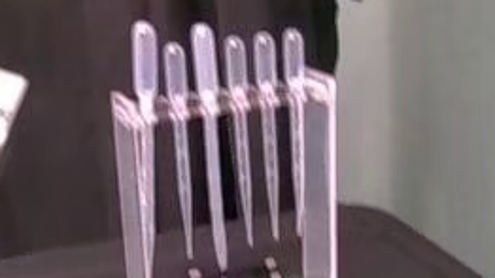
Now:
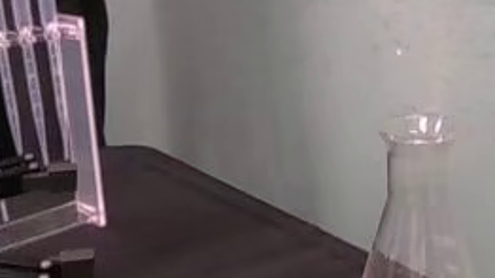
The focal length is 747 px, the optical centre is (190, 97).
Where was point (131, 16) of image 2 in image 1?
[363, 44]
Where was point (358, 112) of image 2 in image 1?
out of view
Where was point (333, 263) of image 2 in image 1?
out of view
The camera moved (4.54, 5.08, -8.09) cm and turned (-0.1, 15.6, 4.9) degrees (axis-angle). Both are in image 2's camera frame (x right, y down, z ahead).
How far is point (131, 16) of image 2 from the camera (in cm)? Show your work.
Same point in image 1: (363, 44)
Lens distortion: small
Corrected for the turn = (363, 44) rotated by (0.1, -15.6, -4.9) degrees = (152, 38)
Disparity in y = 38 - 16 = 22 px
Pixels from centre = 38 - 97 = -59 px
Depth = (focal length * move down - pixels from centre * move ahead) / disparity = (747 * 5.08 - (-59) * (-8.09)) / 22 = (3794.76 - 477.31) / 22 = 3317.45 / 22 = 150.8 cm
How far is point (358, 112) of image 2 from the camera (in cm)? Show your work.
Same point in image 1: out of view, so can't triangulate
Estimated depth: about 98.1 cm
